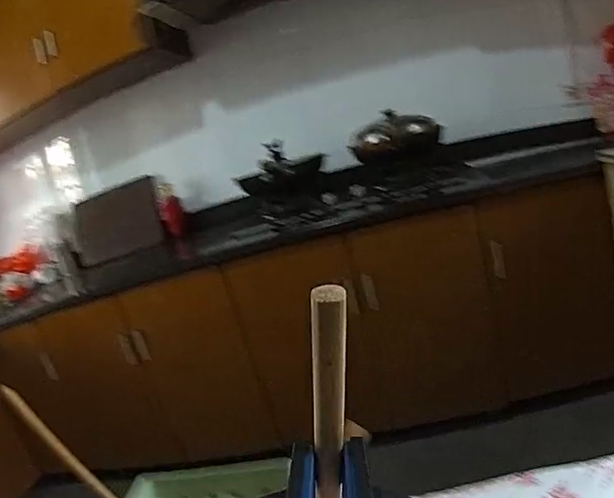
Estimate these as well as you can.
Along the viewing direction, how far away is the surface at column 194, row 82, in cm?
191.8 cm

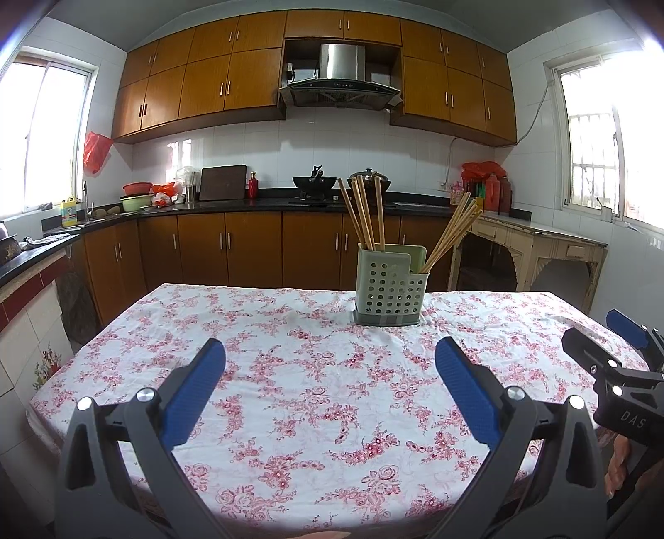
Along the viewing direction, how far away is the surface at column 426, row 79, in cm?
139.5 cm

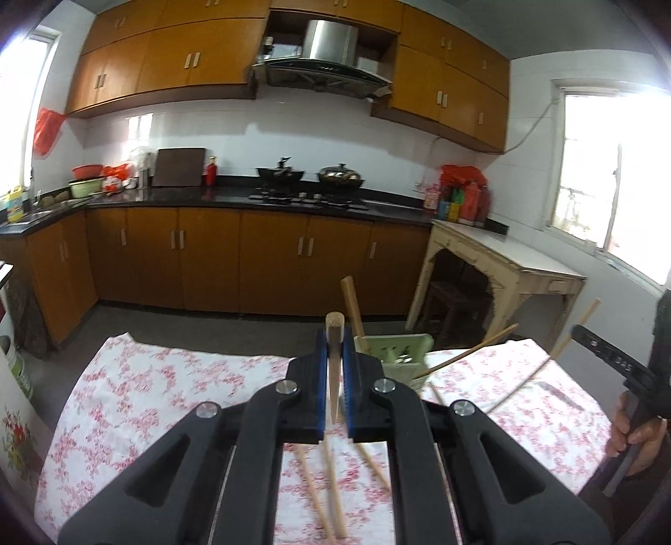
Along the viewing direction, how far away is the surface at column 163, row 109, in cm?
131.2 cm

